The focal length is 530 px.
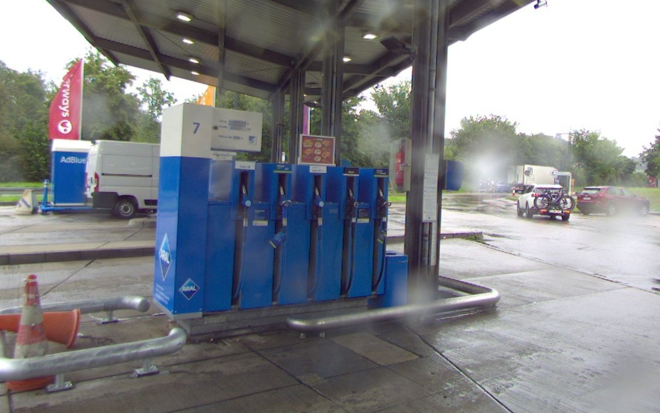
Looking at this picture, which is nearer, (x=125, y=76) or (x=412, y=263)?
(x=412, y=263)

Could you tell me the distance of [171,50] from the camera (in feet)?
67.1

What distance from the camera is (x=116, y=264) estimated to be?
8.58 meters

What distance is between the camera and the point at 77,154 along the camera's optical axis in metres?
18.9

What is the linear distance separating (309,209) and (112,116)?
41.3m

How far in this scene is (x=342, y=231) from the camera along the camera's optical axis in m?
5.61

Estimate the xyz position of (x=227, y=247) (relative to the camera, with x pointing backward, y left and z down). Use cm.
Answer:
(-486, 93, 35)

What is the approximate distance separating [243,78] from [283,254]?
61.1 ft

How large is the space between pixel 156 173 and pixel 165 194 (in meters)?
0.24

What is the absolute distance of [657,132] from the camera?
4620cm

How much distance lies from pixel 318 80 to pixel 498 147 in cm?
7063

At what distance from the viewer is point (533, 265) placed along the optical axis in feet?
29.5

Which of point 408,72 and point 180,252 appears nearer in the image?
point 180,252

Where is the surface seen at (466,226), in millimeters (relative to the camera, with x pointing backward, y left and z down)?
(-13916, -3558, 489)

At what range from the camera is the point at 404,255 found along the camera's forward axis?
6192 mm

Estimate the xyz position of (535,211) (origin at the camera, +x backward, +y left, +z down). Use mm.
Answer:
(-23198, -8995, 215)

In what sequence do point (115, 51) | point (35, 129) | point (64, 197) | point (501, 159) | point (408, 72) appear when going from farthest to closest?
point (501, 159), point (35, 129), point (115, 51), point (64, 197), point (408, 72)

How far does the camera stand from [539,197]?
23.0 m

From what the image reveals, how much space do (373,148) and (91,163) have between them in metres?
45.1

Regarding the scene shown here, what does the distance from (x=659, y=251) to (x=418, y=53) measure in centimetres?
806

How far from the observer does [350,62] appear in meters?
18.9

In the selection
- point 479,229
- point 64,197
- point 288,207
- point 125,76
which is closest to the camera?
point 288,207

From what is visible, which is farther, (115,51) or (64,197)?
(115,51)
